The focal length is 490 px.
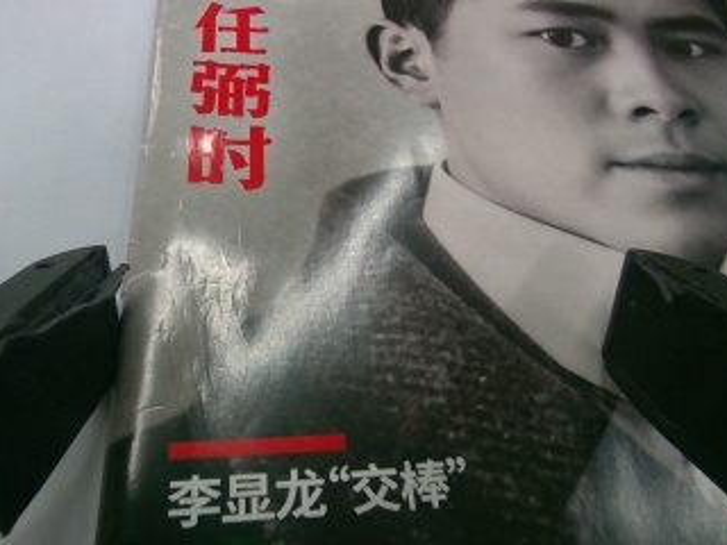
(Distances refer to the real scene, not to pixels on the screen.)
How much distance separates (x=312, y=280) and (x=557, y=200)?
0.06 meters

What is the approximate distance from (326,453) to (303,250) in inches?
1.57

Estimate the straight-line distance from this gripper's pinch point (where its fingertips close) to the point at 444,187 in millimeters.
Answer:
26

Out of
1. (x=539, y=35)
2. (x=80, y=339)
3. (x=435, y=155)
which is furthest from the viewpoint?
(x=539, y=35)

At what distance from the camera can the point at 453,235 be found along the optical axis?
108 millimetres

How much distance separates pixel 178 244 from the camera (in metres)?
0.10

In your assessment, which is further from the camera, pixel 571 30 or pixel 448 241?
pixel 571 30

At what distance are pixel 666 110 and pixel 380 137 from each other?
75 mm

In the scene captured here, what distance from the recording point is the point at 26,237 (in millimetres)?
99

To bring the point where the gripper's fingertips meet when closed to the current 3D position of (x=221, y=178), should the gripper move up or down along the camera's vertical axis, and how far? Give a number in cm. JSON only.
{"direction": "up", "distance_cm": 2.3}

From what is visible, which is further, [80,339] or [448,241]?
[448,241]

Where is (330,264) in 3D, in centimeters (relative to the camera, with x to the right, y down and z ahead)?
(-0.7, -0.2, 10.2)

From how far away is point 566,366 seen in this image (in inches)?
3.61

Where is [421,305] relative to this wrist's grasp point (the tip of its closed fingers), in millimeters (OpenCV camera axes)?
(9, 5, -11)

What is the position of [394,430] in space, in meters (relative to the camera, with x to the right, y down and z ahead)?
(0.005, 0.029, 0.091)

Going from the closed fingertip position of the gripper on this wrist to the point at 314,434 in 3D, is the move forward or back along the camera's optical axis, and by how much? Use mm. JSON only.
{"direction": "back", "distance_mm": 23}

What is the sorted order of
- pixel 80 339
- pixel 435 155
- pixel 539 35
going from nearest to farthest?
pixel 80 339, pixel 435 155, pixel 539 35

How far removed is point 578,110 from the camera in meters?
0.13

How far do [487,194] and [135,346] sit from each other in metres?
0.08

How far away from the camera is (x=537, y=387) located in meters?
0.10

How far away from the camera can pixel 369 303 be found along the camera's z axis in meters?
0.10

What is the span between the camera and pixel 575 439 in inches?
3.71

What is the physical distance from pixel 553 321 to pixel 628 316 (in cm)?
1.9

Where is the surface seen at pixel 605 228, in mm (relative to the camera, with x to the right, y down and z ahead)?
(54, -10, 114)

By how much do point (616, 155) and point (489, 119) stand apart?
3.2cm

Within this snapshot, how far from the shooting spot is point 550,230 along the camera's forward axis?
11.2 centimetres
